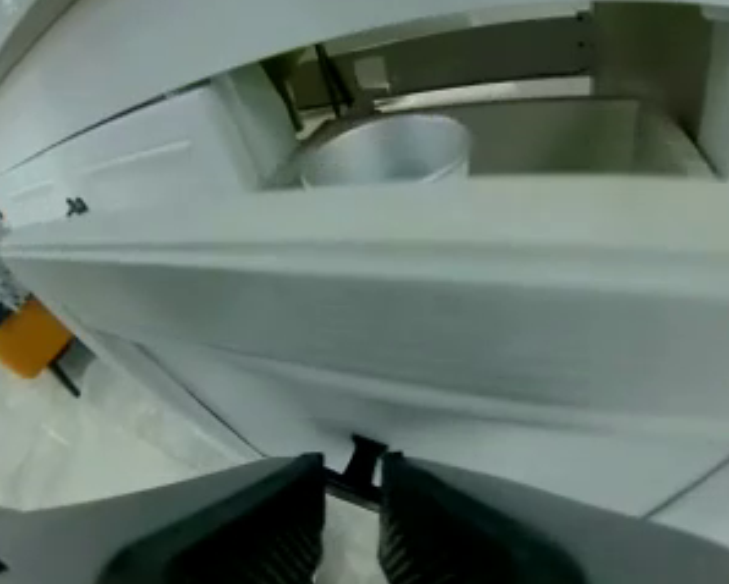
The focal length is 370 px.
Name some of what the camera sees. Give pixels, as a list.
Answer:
- open drawer (551, 284)

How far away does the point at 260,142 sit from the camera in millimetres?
250

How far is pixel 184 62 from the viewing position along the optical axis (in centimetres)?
19.2

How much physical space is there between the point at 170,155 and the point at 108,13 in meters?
0.115

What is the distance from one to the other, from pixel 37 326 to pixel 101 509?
115.7 cm

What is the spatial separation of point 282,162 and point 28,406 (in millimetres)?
1379

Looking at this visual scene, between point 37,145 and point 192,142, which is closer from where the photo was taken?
point 192,142

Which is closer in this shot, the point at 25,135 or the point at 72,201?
the point at 25,135

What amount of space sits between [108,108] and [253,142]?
0.135 metres

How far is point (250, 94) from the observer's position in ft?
0.762

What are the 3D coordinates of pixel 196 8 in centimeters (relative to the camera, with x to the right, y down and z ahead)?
(-9.5, -16.1, 16.3)

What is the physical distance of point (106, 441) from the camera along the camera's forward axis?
821 mm

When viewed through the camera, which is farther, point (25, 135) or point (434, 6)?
point (25, 135)

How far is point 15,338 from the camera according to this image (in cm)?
76.9

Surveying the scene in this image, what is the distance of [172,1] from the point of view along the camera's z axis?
0.530 ft

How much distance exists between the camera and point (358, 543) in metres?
0.543

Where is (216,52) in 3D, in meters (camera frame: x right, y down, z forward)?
(-0.088, -0.142, 0.182)

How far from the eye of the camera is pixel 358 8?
0.475ft
